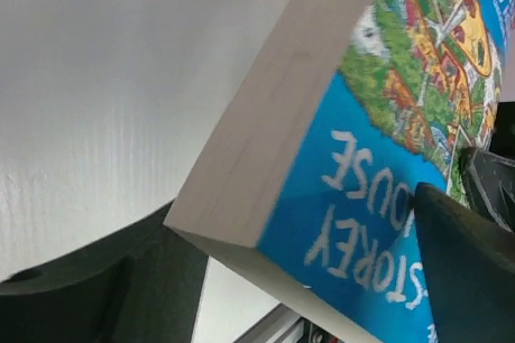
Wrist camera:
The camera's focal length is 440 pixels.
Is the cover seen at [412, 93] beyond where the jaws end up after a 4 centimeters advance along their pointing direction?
no
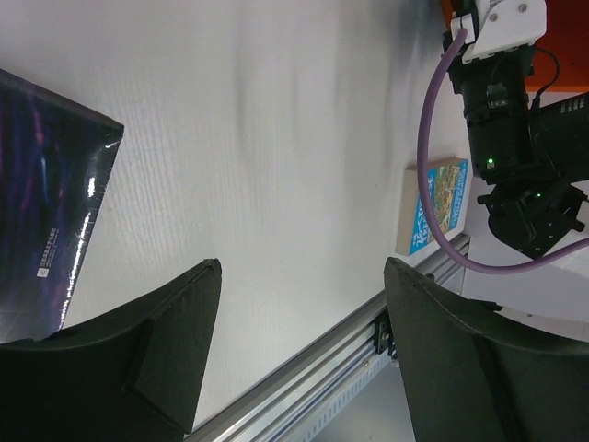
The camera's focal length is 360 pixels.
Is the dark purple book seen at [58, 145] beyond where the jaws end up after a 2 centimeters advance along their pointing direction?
yes
